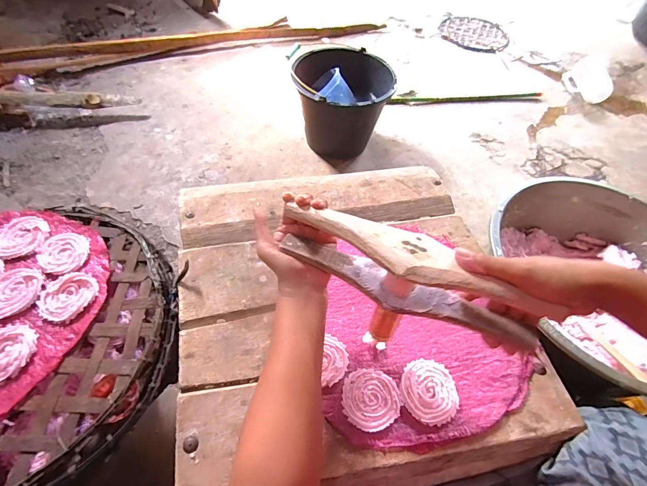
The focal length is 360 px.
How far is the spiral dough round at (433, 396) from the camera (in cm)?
47.2
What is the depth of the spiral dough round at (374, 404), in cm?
45.6
